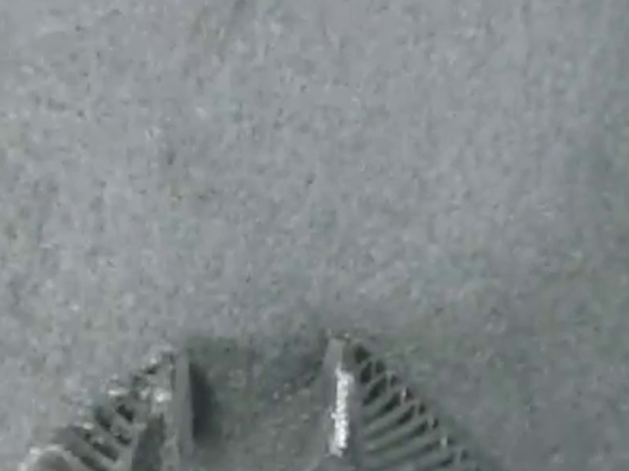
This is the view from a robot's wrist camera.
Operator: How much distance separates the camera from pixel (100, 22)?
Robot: 0.136 m
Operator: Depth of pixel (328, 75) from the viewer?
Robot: 0.140 m
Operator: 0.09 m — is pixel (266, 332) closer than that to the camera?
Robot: No
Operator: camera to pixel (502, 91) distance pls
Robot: 0.143 m
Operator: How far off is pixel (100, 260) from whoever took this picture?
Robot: 0.140 m
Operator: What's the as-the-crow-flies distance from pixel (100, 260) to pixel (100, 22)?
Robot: 0.045 m
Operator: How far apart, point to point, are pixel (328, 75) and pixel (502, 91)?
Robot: 0.033 m
